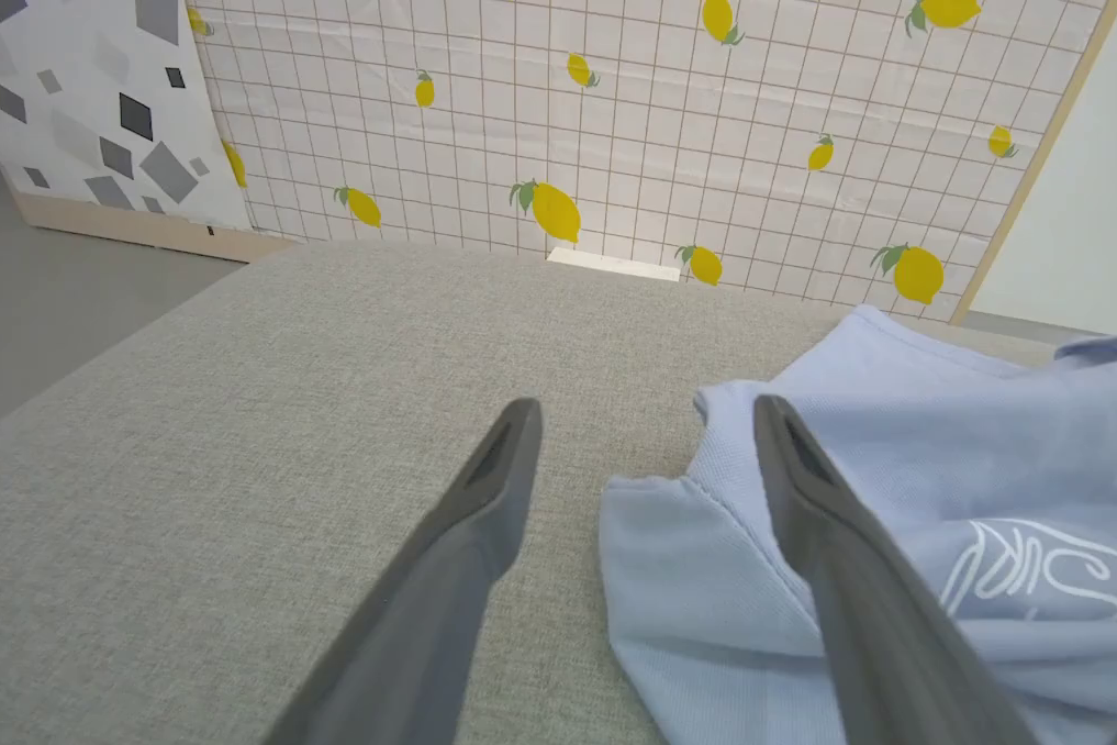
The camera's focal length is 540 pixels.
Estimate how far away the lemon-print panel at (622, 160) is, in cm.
84.0
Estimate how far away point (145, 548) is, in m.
0.176
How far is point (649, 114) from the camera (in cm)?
76.6
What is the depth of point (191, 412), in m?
0.231
